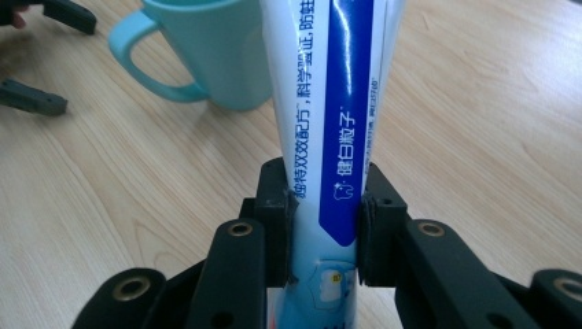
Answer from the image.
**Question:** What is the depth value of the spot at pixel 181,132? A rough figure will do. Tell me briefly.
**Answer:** Estimated at 238 millimetres.

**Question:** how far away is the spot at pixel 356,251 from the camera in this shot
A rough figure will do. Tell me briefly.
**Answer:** The camera is 80 millimetres from the spot at pixel 356,251.

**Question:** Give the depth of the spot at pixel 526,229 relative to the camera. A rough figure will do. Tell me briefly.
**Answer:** Roughly 187 millimetres from the viewpoint.

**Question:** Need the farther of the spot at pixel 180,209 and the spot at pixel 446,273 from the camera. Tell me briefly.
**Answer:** The spot at pixel 180,209 is the farther one.

